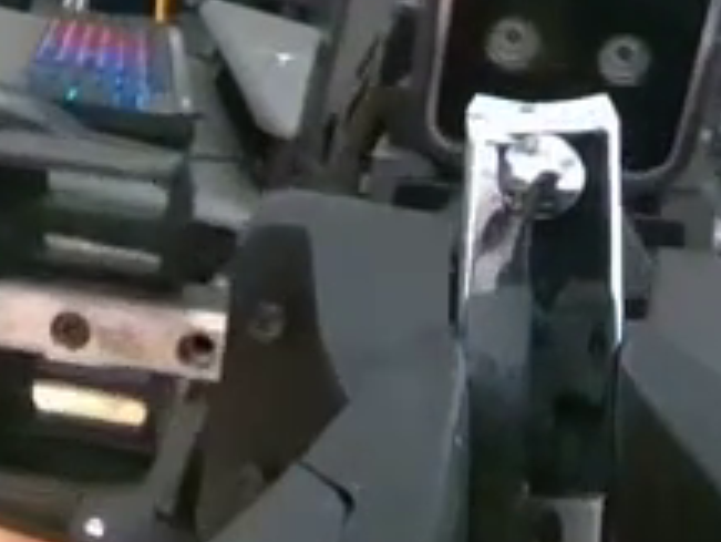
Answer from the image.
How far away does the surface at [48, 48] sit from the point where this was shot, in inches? Depth: 42.8in.
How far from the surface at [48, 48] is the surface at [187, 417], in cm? Around 97.5cm.
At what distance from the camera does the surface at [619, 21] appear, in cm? 17.1cm from the camera.
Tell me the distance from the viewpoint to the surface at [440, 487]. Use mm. The camera is 72mm from the surface at [440, 487].
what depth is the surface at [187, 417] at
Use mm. It's 188mm away.
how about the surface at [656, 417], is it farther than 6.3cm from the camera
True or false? True
